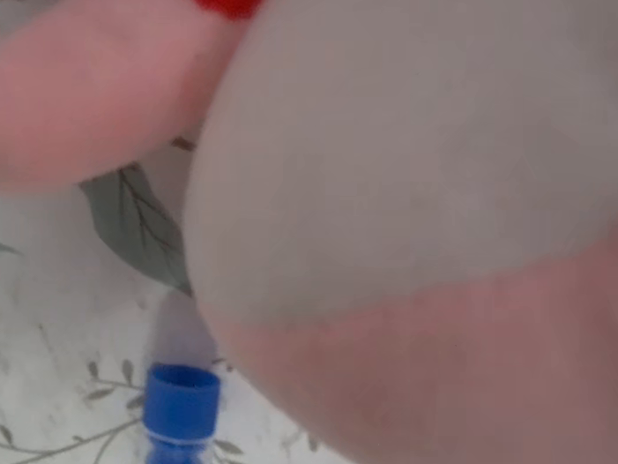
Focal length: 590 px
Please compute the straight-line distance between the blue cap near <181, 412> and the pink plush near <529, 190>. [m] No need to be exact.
about 0.08 m

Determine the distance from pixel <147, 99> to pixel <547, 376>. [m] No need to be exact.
about 0.06 m

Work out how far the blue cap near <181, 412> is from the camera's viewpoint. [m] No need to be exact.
about 0.11 m

